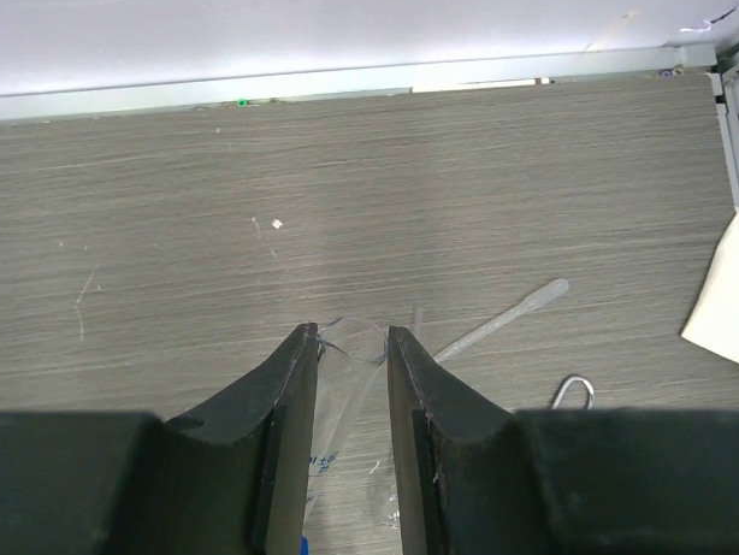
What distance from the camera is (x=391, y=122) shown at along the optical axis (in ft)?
1.335

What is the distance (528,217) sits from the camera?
1.318 ft

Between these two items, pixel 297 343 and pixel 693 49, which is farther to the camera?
pixel 693 49

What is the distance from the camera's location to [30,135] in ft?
1.284

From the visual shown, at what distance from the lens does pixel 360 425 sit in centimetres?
37.4

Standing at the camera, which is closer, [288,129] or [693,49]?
[288,129]

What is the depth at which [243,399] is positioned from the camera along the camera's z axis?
0.086 metres

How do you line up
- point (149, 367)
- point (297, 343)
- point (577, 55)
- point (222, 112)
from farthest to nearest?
point (577, 55), point (222, 112), point (149, 367), point (297, 343)

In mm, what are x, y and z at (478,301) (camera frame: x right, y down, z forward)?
(89, 20, 391)

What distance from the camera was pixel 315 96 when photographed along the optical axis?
412 millimetres

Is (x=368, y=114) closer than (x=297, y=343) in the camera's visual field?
No

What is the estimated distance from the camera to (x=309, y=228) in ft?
1.287

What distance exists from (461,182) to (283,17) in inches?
7.48

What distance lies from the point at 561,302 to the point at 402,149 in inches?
7.27

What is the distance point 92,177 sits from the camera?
0.389 metres

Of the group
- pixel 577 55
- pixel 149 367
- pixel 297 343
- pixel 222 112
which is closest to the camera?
pixel 297 343

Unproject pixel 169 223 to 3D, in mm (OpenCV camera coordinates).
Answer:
(-166, -45, 387)

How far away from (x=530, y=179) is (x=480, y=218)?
0.182ft

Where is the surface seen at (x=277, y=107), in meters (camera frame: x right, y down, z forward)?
(-0.079, -0.146, 0.403)

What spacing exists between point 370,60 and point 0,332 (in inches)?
15.11

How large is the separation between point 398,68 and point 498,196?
0.145 metres

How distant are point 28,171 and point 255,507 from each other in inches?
17.34

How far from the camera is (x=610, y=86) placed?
420mm
